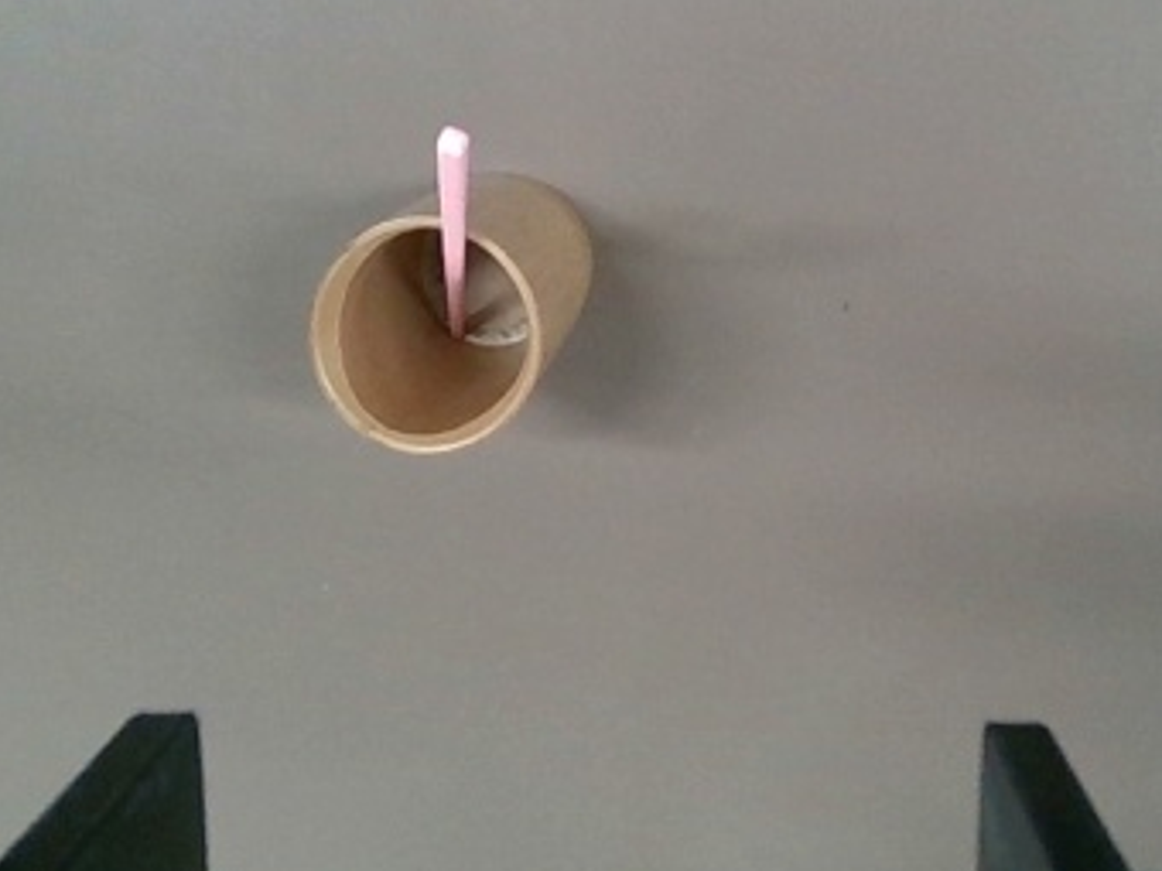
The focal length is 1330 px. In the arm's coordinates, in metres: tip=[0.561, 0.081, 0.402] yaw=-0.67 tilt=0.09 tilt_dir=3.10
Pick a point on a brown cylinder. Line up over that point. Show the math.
Brown cylinder: pixel (422, 387)
Where the gripper would land: (725, 252)
Error right in the picture: about -0.111 m
Error up in the picture: about -0.038 m
Picture right, in the arm's axes = (cos(yaw), sin(yaw)) = (cos(-0.67), sin(-0.67)) = (0.784, -0.621)
Picture up, in the arm's axes = (-sin(yaw), cos(yaw)) = (0.621, 0.784)
Move = error right * picture right + error up * picture up = -0.111 * (0.784, -0.621) + (-0.038) * (0.621, 0.784) = (-0.111, 0.039) m
Goal = tip + move = (0.561, 0.081) + (-0.111, 0.039) = (0.450, 0.120) m
Length of the move = sqrt((-0.111)^2 + 0.039^2) = 0.118 m
Lined up before the move (within 0.02 m)? 0.118 >= 0.02, so no
